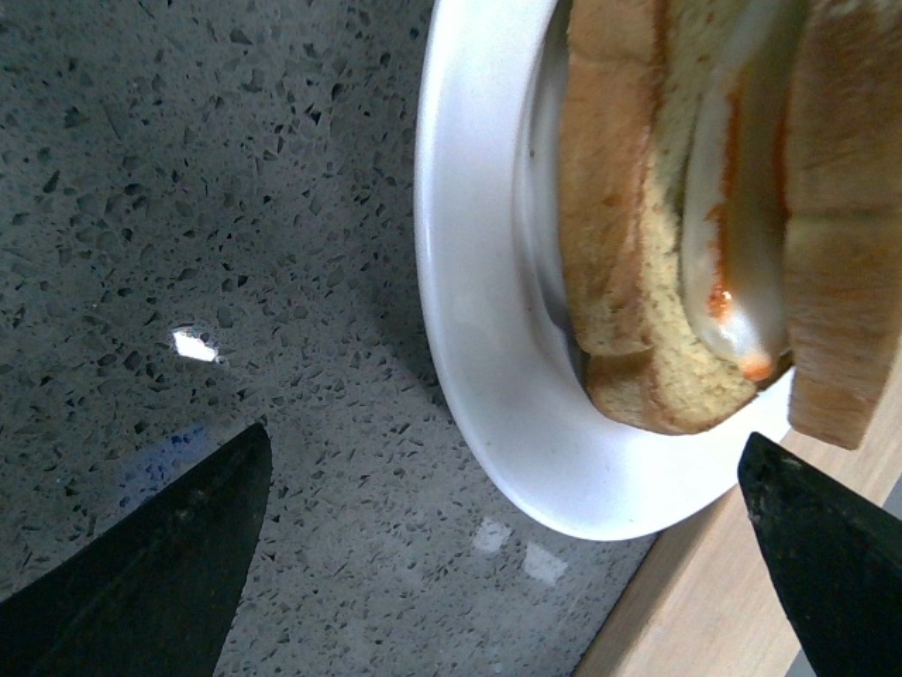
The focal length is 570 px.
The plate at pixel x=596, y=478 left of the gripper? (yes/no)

no

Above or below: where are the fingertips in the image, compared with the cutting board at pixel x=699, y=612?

above

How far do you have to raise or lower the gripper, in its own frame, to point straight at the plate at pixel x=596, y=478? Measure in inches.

1.2 inches down

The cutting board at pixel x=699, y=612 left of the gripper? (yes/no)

no

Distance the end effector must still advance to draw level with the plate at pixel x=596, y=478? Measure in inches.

1.0 inches

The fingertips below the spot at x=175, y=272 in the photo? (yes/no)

yes

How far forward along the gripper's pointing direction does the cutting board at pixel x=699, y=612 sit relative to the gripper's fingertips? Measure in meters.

0.071 meters

